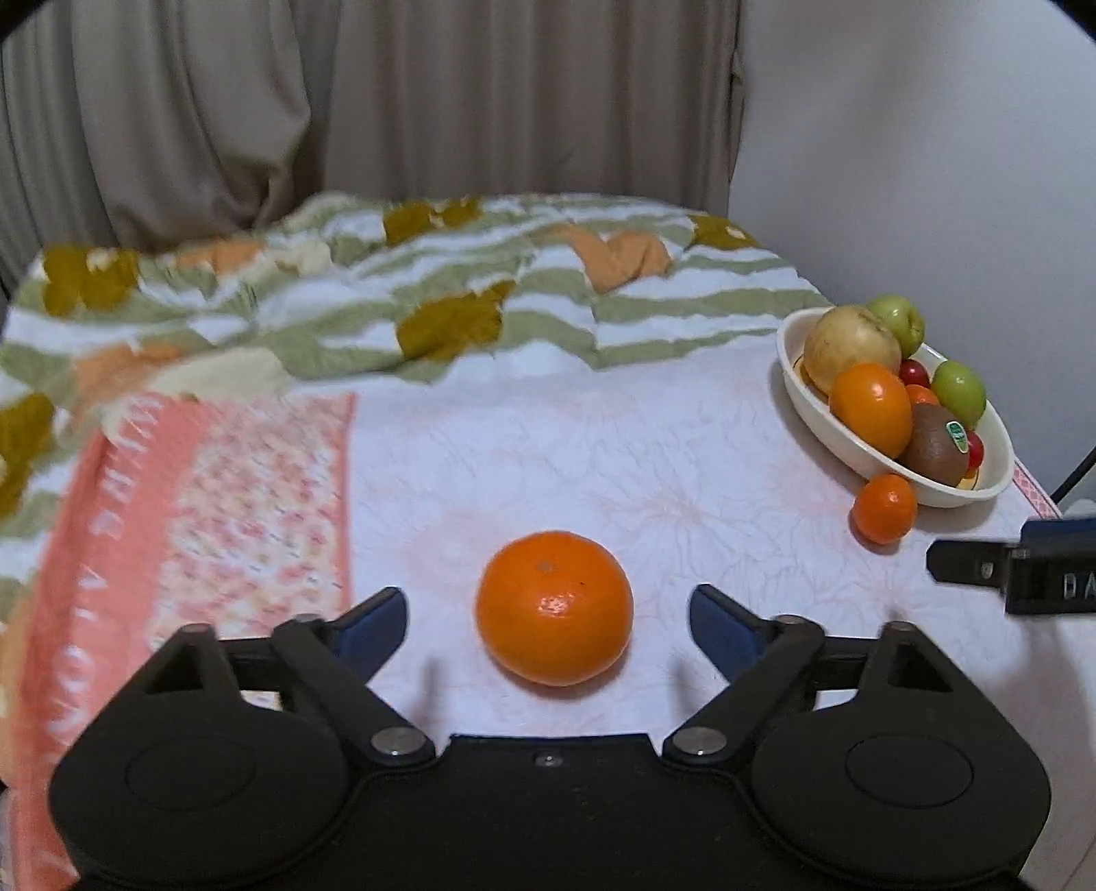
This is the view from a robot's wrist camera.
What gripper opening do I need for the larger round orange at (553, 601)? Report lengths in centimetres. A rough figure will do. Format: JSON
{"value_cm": 6}
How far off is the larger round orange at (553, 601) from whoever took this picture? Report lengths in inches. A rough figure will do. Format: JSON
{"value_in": 7}
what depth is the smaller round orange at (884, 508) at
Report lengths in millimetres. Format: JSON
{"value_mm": 221}
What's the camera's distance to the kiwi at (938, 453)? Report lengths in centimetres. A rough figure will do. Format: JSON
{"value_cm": 23}
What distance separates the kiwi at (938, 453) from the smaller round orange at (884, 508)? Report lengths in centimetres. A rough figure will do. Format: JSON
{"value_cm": 6}
